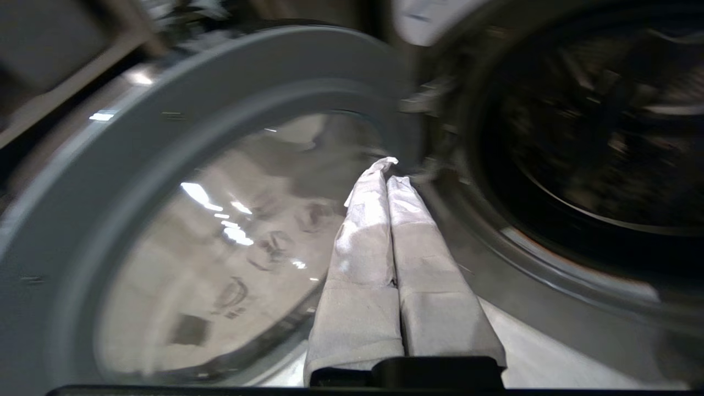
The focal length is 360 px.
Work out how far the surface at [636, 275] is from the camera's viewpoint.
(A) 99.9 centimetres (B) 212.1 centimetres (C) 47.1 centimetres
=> C
